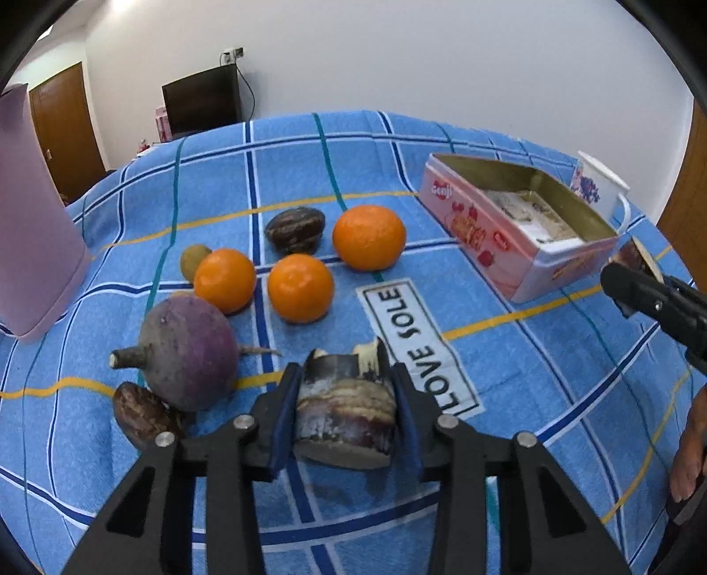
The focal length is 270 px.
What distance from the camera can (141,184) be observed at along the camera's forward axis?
0.204 m

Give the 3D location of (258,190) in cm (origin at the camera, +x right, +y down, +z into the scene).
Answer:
(-8.2, -10.5, 22.8)

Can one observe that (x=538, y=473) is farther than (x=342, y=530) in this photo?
No

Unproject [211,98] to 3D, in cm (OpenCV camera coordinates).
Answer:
(-82.1, -124.0, 114.1)

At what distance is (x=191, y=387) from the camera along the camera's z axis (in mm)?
89

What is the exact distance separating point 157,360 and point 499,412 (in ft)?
0.516

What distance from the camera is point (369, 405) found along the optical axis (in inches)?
3.28

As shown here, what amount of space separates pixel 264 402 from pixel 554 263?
18.4cm

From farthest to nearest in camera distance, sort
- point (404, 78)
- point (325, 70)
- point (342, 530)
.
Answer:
point (325, 70), point (404, 78), point (342, 530)

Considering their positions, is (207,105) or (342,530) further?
(207,105)

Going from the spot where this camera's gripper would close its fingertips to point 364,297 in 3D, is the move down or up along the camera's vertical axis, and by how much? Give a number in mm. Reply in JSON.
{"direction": "up", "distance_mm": 38}

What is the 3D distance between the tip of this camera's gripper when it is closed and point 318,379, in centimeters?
4.1

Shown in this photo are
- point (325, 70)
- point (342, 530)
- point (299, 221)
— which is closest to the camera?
point (342, 530)

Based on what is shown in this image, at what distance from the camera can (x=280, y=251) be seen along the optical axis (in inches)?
7.37

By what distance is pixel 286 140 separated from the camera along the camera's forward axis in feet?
0.776

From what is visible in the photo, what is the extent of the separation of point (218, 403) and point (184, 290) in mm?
85

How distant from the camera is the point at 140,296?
0.149m

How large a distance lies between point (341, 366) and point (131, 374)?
4.92 inches

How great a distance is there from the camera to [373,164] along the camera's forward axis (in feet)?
0.834

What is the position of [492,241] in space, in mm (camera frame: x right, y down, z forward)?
(103, -43, 167)

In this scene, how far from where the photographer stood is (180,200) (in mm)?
210

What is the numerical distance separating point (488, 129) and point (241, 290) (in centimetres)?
127.1

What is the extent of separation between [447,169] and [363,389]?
19.0 cm

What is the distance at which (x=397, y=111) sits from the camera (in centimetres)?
102.2

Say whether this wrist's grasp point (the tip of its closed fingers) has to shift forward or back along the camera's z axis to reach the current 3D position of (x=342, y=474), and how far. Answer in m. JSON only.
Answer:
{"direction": "back", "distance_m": 0.034}

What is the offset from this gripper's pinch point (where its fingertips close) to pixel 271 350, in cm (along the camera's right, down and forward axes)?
(-3.8, -1.0, 0.4)

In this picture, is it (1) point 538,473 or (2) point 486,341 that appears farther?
(2) point 486,341
